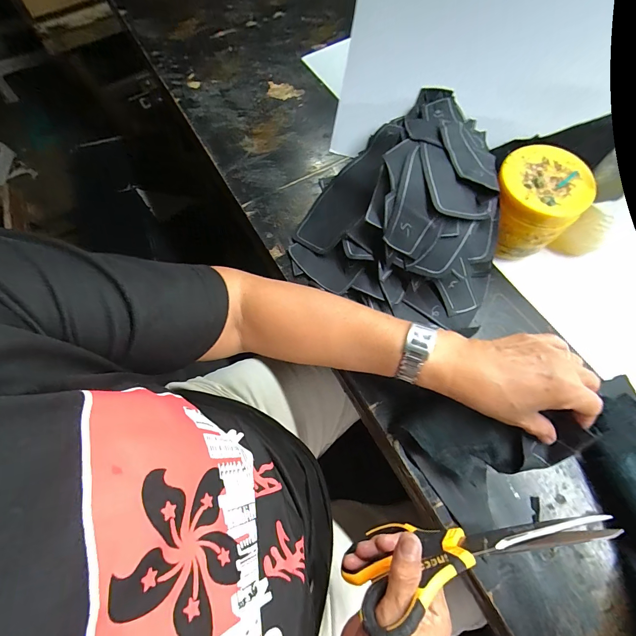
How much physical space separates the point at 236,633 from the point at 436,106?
20.11 inches

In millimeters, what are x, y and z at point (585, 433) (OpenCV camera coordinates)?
(238, 103, 291)

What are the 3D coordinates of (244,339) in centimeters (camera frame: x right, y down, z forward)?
(-7.1, 2.0, 31.1)

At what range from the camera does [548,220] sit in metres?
0.323

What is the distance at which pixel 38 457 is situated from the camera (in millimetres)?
146

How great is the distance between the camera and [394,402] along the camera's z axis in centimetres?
34.2

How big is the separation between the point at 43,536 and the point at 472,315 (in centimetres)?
38.5

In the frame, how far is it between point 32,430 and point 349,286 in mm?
301

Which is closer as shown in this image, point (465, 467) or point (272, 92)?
point (465, 467)

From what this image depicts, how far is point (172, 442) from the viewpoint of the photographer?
201mm

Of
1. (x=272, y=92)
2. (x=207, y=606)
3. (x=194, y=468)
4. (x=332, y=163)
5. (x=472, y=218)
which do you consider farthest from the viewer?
(x=272, y=92)

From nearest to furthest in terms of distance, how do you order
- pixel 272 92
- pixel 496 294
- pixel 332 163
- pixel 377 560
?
pixel 377 560 < pixel 496 294 < pixel 332 163 < pixel 272 92

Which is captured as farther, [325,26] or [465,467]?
[325,26]

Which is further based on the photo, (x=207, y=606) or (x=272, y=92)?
(x=272, y=92)

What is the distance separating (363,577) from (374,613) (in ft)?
0.104

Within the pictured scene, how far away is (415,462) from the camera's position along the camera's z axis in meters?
0.318

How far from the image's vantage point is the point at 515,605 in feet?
0.913

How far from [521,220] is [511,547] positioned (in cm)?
29.3

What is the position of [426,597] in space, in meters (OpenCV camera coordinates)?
(0.077, 0.199, 0.232)

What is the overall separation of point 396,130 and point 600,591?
19.89 inches

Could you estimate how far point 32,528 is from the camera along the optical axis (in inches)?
5.29

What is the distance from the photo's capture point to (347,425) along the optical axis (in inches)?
20.84

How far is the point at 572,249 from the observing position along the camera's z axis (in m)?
0.374
